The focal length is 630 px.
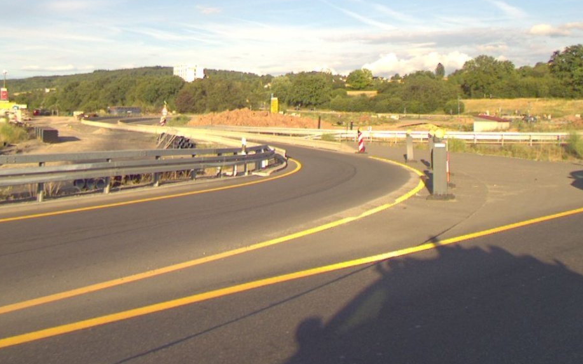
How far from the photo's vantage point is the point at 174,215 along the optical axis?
10.8 meters

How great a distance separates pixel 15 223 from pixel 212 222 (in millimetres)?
3063

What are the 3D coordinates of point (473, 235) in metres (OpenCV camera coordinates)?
(2.46, 0.69, 9.46)

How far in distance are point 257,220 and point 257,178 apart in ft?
29.9

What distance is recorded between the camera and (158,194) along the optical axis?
13687 millimetres

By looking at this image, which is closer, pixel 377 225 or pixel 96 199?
pixel 377 225

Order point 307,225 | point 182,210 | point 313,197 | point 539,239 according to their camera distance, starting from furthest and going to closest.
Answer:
point 313,197, point 182,210, point 307,225, point 539,239

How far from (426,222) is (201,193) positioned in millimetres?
5464

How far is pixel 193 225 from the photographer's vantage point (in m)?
9.65

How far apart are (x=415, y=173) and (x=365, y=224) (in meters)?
12.5

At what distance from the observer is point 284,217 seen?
10755mm

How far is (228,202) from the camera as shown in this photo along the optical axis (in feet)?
41.2

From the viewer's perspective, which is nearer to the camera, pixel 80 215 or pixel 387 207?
pixel 80 215

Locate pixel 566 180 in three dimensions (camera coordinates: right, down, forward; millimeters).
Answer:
(7419, -99, 19031)

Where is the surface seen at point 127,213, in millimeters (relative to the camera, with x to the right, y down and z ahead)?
(-2809, 533, 10624)

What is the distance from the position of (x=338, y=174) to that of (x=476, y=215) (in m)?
10.3

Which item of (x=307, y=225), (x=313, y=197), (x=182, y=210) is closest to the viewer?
(x=307, y=225)

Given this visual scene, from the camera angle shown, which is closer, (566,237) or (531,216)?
(566,237)

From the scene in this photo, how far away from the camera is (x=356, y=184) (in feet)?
57.2

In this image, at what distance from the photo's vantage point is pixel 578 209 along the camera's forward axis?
41.7 feet

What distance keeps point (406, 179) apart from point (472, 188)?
10.1 ft

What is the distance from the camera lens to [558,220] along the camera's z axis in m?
10.9

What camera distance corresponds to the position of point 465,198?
1429cm
